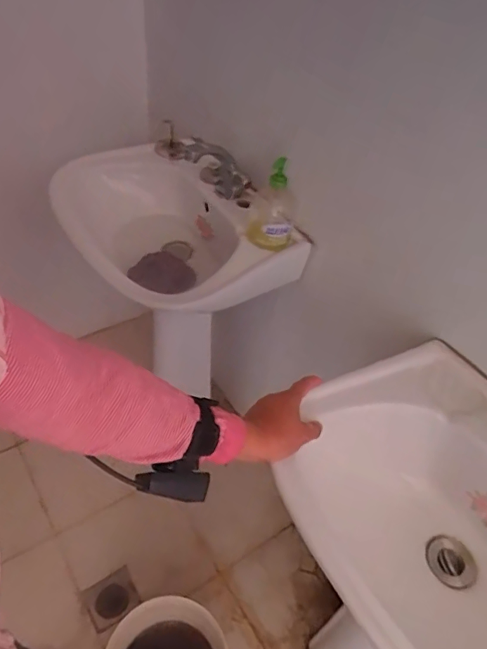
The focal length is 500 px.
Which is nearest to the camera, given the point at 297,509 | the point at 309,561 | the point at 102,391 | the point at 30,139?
the point at 102,391

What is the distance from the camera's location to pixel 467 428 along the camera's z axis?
2.179ft

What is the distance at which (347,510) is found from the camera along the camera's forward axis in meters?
0.716

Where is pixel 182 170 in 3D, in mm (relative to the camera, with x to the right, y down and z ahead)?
(-131, -328, 1066)

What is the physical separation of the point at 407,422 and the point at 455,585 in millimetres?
213

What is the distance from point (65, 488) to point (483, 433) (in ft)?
3.634

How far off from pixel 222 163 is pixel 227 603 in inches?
40.21

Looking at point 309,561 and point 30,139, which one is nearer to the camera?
point 30,139

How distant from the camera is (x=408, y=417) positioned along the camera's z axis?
0.681 metres

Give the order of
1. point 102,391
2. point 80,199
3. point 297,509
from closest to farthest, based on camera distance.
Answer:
point 102,391, point 297,509, point 80,199

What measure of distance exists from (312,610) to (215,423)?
94.6cm

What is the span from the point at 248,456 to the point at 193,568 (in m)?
0.859

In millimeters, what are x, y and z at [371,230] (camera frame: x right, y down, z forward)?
(206, -152, 804)

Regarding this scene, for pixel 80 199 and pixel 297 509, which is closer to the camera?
pixel 297 509

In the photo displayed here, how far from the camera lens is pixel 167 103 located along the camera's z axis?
3.676ft

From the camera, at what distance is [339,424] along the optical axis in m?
0.697

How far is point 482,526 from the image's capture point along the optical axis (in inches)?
26.39

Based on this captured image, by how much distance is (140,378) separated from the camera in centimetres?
43.2

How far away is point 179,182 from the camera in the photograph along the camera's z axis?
3.527 ft

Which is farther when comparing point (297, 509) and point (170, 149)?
point (170, 149)

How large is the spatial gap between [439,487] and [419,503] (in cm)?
3.6

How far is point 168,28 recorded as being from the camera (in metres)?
1.009

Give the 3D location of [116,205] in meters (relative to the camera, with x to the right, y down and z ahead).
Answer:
(-0.269, -0.254, 1.061)
